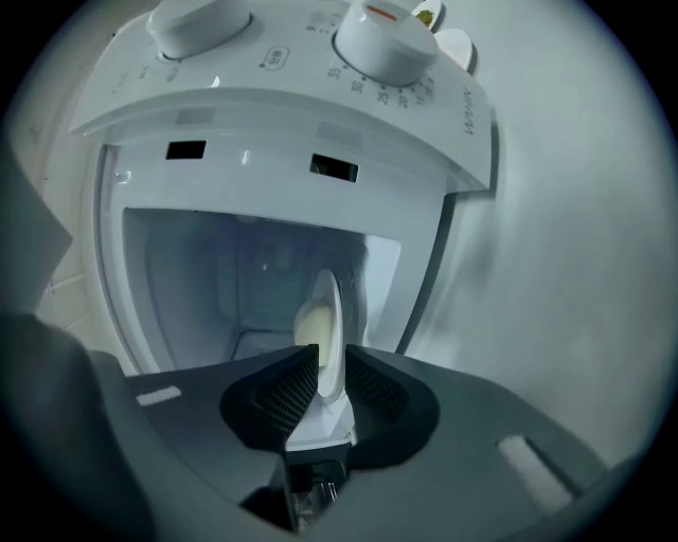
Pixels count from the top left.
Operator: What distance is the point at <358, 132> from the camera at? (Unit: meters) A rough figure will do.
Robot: The camera is 0.06 meters from the point at <358, 132>.
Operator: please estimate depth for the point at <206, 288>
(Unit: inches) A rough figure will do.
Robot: 9 inches or so.
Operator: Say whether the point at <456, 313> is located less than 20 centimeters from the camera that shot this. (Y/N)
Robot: Y
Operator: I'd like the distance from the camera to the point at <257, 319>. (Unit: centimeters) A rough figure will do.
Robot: About 37 centimeters from the camera.
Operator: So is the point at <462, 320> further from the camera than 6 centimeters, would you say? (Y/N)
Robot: Y
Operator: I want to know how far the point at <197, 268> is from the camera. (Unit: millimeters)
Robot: Roughly 197 millimeters from the viewpoint.
